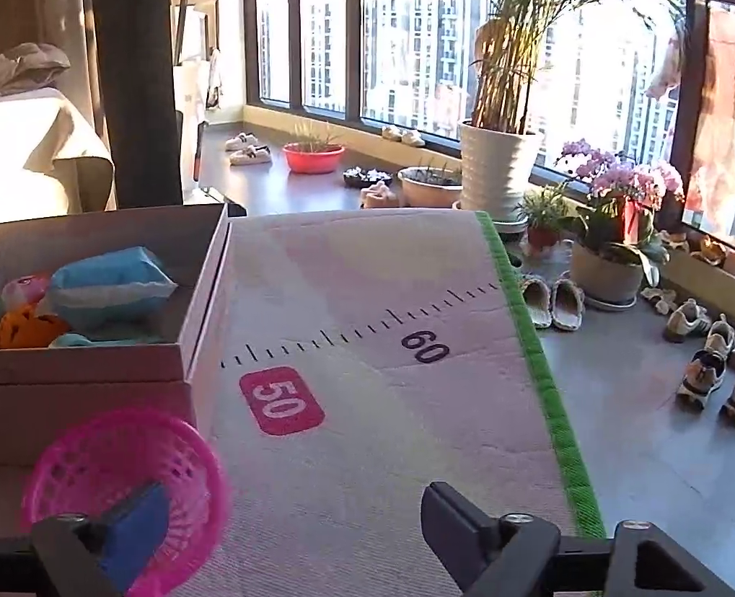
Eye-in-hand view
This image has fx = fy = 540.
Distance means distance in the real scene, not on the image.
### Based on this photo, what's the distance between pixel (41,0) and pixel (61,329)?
Roughly 1.208 meters in a straight line.

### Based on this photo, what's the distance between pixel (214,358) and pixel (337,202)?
Roughly 2.150 meters in a straight line.

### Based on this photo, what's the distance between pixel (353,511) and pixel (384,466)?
Roughly 0.032 meters in a straight line.

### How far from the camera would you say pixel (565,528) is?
That's 0.200 meters.

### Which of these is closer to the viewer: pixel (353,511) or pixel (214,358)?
Going with pixel (353,511).

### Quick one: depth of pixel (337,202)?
Somewhere near 2.375 meters.

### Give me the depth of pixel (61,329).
I'd say 0.296 meters.

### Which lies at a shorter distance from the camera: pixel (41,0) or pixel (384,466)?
Going with pixel (384,466).

